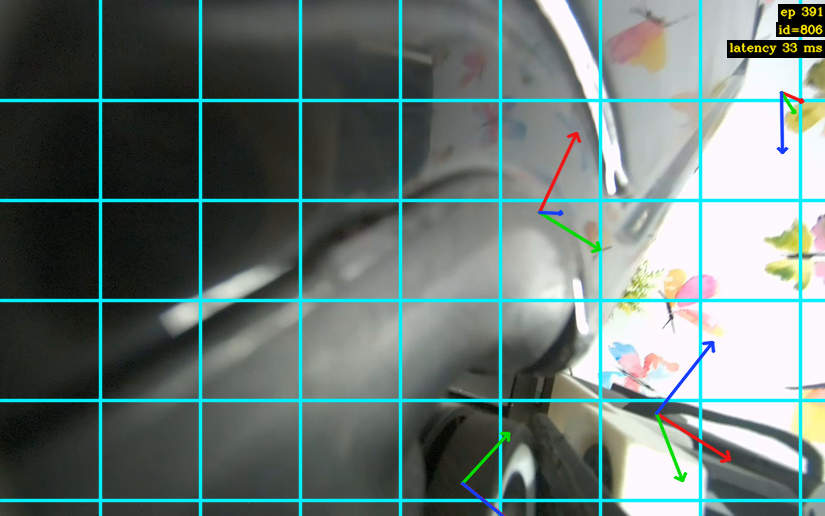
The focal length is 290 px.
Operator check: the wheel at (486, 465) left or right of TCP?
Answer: Right
